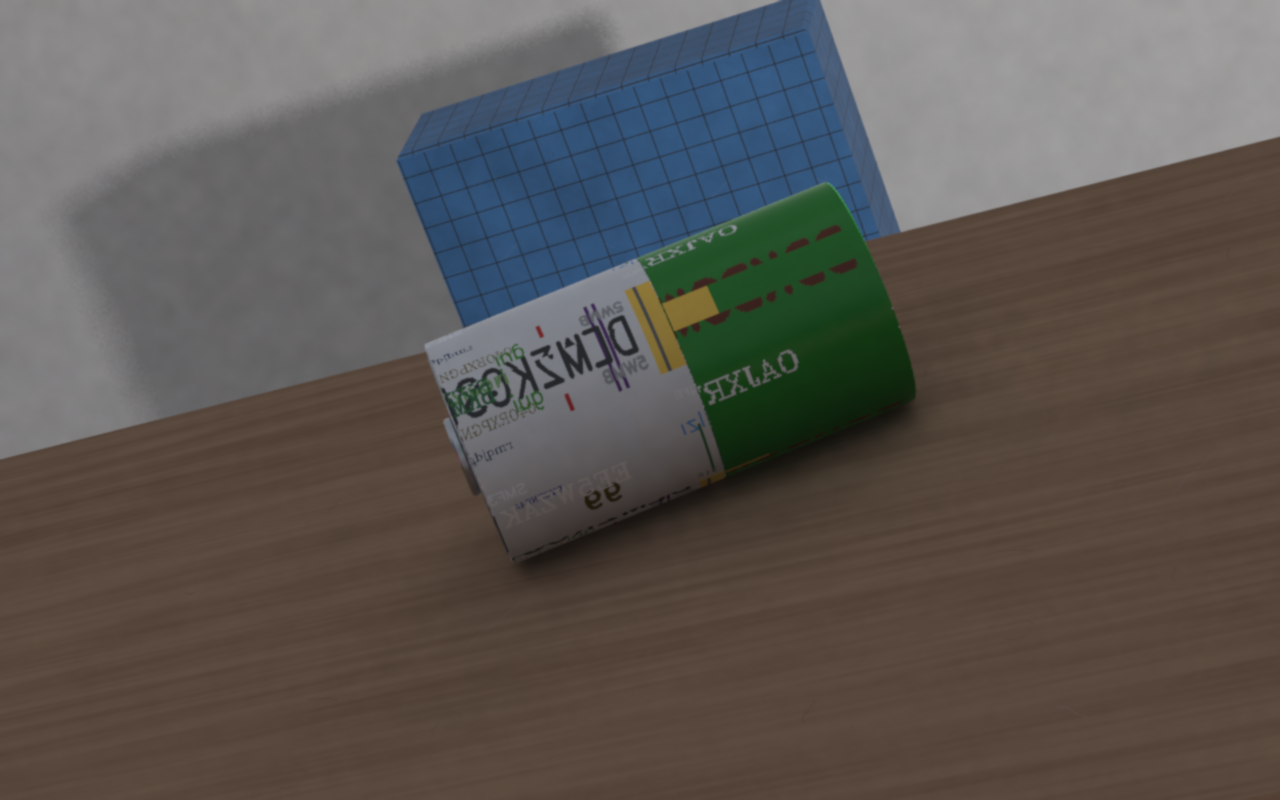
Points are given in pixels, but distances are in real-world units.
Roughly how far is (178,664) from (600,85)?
2.012 meters

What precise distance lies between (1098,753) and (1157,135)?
281.9cm

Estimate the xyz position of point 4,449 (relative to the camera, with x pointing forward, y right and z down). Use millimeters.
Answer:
(3611, -706, 55)

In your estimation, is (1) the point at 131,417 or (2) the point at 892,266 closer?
(2) the point at 892,266

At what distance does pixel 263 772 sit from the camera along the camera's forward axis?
0.420 m

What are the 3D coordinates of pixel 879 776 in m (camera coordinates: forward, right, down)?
(0.362, 0.027, 0.042)

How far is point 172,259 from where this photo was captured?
345.0cm

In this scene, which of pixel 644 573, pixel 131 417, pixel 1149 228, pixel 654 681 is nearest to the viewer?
pixel 654 681

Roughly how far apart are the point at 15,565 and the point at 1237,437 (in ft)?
0.701

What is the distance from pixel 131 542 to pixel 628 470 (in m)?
0.112

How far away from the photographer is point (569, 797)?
38.3cm

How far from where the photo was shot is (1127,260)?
0.477m

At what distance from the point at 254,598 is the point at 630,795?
0.375ft

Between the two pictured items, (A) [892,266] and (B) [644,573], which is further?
(A) [892,266]

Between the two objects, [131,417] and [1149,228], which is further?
[131,417]

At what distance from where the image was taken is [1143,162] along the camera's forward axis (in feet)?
10.279

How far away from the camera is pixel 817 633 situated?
40.0 centimetres

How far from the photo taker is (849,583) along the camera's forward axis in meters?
0.410

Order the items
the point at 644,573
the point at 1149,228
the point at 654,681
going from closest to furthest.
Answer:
the point at 654,681 < the point at 644,573 < the point at 1149,228

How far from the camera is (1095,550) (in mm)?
394

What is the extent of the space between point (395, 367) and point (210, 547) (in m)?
0.061

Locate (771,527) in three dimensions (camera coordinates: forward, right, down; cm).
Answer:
(43.5, 1.8, 1.7)

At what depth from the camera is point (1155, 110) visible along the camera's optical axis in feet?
10.194
